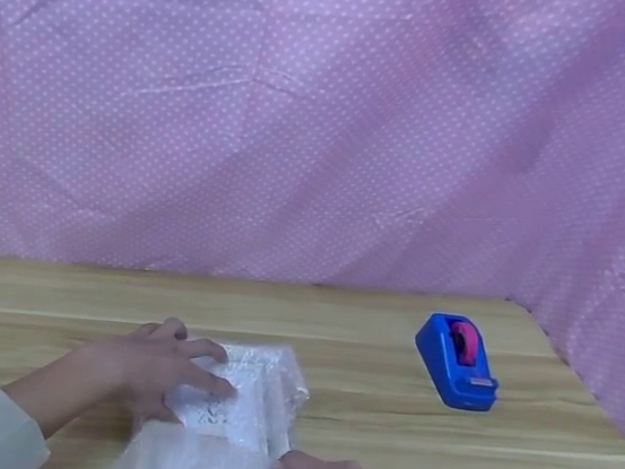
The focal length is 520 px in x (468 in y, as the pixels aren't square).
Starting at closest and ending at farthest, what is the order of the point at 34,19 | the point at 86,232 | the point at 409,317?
the point at 34,19 < the point at 86,232 < the point at 409,317

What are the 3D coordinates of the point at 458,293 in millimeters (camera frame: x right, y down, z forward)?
(199, 91, 824)

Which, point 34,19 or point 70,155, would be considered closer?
point 34,19

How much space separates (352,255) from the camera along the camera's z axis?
2.420ft

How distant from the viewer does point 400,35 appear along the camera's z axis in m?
0.52

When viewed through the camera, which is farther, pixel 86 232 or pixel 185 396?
pixel 86 232

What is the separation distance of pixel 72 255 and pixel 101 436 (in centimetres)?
28.5

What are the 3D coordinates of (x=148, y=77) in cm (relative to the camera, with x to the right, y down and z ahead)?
(-16.9, -18.3, 51.9)

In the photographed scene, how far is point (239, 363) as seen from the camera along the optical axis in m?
0.58

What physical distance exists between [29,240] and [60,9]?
1.100ft

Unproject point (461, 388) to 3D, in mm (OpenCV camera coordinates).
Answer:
(156, 188, 647)

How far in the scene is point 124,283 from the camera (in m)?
0.66

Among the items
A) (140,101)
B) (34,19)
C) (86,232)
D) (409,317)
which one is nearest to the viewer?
(34,19)

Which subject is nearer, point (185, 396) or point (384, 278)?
point (185, 396)

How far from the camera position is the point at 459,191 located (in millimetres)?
682

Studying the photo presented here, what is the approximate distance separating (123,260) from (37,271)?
4.49 inches

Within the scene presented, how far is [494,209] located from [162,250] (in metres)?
0.42

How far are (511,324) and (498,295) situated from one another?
0.07m

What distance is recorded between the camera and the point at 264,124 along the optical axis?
0.55 meters

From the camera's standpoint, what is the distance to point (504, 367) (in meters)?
0.72

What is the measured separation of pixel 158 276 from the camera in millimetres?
696

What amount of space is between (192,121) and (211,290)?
0.27m

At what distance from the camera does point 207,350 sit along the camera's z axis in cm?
53.8
